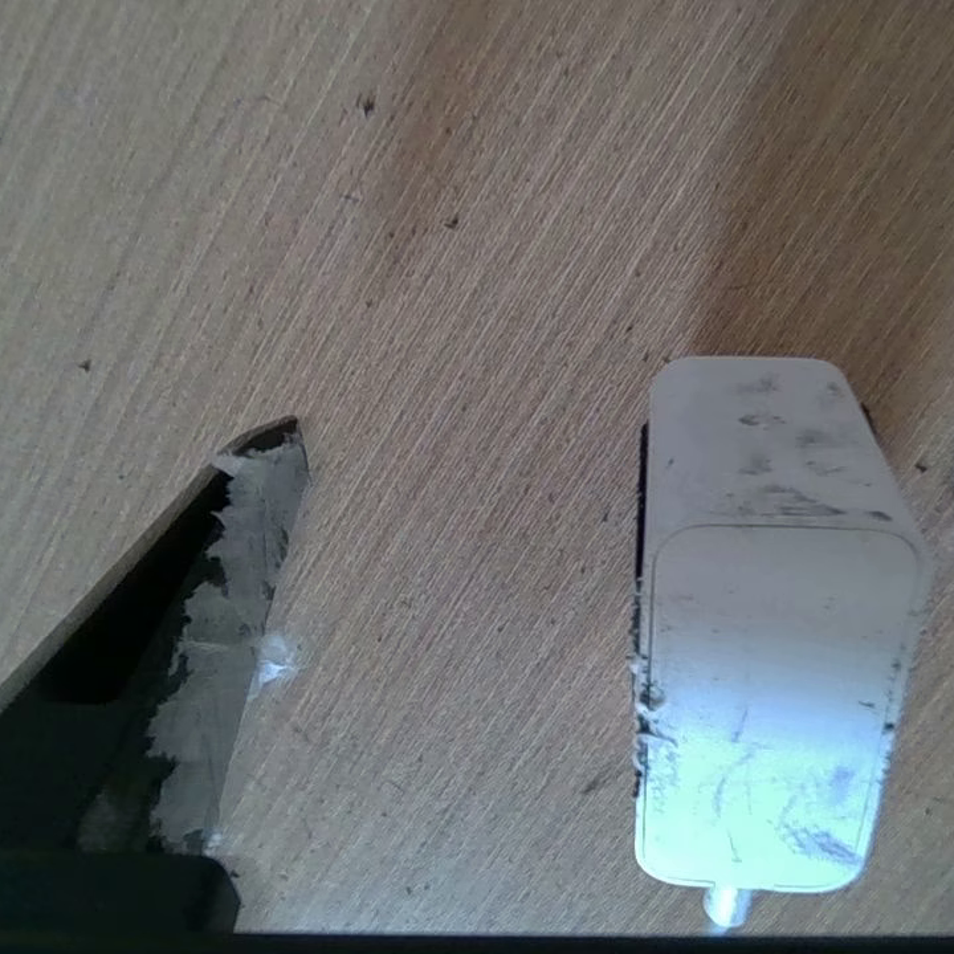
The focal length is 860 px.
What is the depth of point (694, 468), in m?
0.09
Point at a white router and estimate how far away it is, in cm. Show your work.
Location: (782, 554)
Endpoints: (634, 636), (911, 651)
Size in pixels = sqrt((911 - 634)**2 + (651 - 636)**2) = 277 px
Physical size ~ 2.7 cm
Depth = focal length * physical size / size in pixels = 860 * 2.7 / 277 = 8.4 cm
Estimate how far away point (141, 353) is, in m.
0.15
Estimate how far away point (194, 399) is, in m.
0.15
